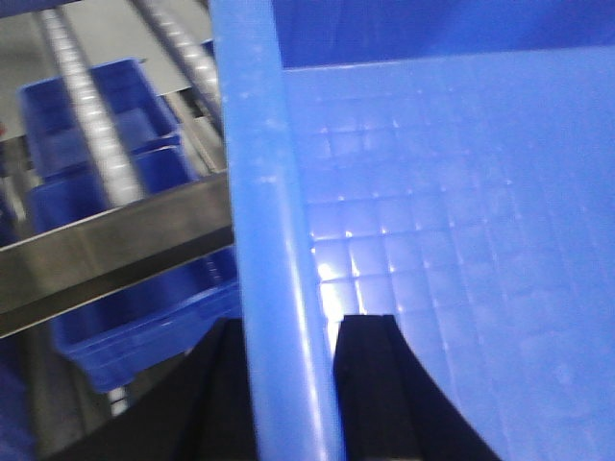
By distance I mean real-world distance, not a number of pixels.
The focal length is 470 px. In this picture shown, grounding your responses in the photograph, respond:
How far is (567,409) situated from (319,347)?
20.4 centimetres

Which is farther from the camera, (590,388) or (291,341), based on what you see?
(590,388)

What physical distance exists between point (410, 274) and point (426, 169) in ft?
0.22

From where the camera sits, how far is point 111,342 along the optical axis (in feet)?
2.47

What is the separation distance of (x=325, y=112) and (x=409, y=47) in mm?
76

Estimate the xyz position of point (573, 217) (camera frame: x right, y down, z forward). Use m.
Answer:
(0.165, 0.004, 0.285)

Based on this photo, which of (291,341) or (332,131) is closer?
(291,341)

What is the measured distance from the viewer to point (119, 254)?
16.00 inches

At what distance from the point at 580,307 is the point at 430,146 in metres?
0.12

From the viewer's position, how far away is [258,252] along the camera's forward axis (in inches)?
4.72

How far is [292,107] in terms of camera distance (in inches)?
11.54

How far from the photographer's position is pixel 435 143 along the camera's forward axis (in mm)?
294

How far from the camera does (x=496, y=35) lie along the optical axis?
317 millimetres

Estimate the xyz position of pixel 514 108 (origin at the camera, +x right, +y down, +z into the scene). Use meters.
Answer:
(0.142, -0.067, 0.311)

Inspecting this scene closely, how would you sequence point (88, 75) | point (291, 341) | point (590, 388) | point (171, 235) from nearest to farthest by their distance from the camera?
point (291, 341) < point (590, 388) < point (171, 235) < point (88, 75)

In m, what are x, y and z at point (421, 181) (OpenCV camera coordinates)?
(0.075, -0.018, 0.284)

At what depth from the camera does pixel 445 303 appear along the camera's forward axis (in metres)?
0.26

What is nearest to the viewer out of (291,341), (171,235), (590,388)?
(291,341)

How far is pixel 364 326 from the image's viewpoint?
10.1cm

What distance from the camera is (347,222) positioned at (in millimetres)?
267

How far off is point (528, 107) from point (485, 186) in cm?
6.9

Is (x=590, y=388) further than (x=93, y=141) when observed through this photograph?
No

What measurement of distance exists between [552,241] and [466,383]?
10.1 cm
